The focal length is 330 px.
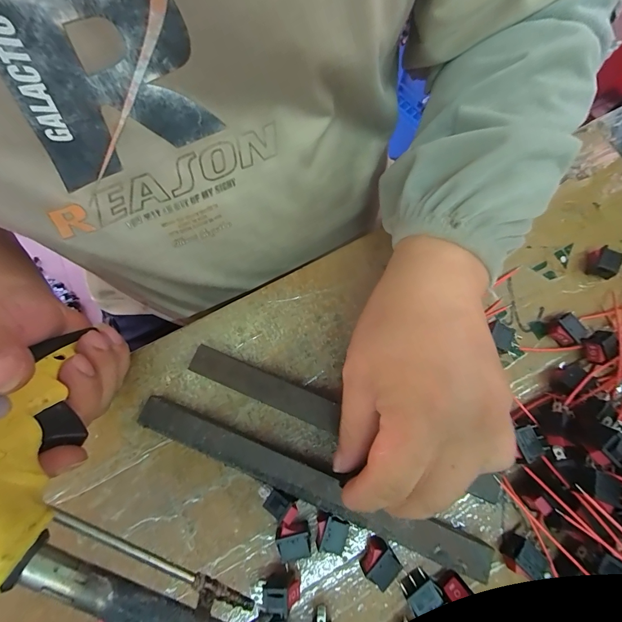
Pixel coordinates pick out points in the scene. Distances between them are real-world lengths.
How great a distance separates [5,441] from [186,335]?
0.406 feet

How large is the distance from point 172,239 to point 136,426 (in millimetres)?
136

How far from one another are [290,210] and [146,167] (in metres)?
0.10

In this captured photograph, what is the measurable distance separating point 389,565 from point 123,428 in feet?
0.65

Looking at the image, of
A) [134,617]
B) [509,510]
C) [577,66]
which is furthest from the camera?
[509,510]

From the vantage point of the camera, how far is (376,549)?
0.20m

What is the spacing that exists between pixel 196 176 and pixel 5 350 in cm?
14.1

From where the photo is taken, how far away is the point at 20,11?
0.14m

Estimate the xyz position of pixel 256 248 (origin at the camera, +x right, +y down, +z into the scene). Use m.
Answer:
(-0.043, -0.049, 0.258)

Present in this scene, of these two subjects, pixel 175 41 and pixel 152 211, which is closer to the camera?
pixel 175 41

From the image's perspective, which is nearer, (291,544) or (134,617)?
(134,617)

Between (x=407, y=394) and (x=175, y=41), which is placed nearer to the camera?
(x=407, y=394)

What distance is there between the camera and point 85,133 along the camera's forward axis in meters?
0.18

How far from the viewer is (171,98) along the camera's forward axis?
0.611 ft

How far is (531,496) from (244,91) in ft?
0.97

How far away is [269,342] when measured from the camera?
254 millimetres

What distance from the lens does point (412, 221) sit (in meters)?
0.19

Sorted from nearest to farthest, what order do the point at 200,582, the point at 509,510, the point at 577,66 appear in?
1. the point at 200,582
2. the point at 577,66
3. the point at 509,510

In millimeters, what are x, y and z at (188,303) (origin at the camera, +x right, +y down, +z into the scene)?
(-109, -7, 296)

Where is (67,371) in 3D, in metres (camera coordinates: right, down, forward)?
(-0.140, 0.035, 0.192)

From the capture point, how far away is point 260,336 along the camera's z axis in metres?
0.26

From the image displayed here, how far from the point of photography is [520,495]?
211mm

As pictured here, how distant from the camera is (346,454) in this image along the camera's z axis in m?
0.19
